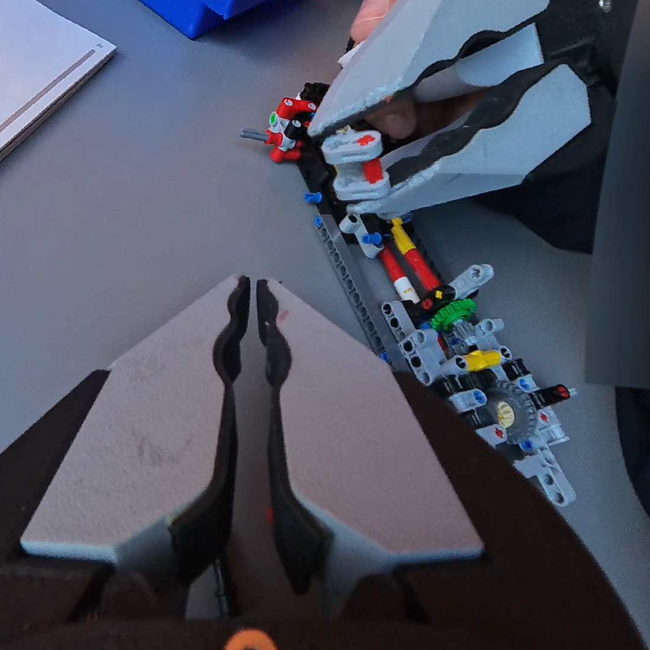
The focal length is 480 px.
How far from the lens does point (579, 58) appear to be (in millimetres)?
183

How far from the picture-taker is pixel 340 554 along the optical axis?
0.223 ft

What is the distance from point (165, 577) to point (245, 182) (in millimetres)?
213

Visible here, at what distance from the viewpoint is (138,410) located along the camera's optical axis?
0.269 ft

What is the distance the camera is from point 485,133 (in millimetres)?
152

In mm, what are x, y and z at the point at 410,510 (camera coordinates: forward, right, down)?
(72, 12, 27)

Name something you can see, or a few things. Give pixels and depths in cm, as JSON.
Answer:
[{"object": "grey table", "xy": [67, 250], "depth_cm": 17.5}, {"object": "held connector", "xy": [355, 160], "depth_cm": 12.7}]

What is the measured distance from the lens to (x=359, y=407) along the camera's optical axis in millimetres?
88

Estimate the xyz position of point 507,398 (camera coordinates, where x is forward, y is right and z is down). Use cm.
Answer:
(23.1, 8.0, 3.3)

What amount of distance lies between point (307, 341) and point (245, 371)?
92 mm

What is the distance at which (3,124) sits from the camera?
0.183 m

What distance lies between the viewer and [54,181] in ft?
0.616

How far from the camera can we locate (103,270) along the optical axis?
179 millimetres
